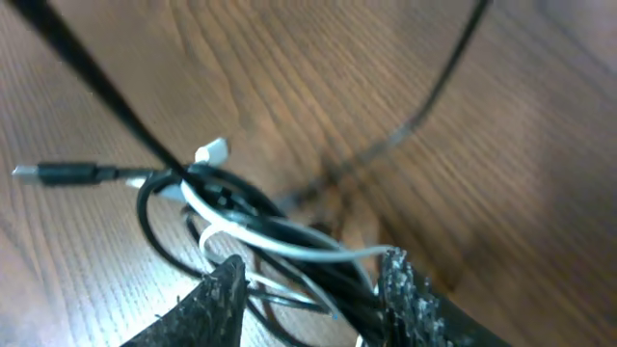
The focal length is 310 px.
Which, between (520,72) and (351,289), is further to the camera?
(520,72)

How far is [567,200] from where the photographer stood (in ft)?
0.606

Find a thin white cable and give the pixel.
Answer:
[271,242]

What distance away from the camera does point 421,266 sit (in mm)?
186

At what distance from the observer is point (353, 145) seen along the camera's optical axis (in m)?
0.215

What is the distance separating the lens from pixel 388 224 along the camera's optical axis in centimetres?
19.6

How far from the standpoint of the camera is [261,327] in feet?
0.622

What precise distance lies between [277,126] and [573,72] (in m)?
0.203

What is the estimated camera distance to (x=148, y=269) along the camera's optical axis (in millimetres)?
211

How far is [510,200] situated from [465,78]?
0.088m

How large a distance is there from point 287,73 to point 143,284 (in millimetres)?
181

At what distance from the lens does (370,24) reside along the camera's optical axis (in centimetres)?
24.2

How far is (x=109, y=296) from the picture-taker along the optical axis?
210mm

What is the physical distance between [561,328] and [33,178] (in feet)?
1.194

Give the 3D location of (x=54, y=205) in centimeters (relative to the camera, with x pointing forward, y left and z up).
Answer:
(23.7, 19.2, -2.6)

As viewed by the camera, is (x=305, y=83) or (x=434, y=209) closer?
(x=434, y=209)

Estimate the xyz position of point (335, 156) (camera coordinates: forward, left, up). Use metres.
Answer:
(0.214, -0.020, 0.010)

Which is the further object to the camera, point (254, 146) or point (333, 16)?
point (333, 16)
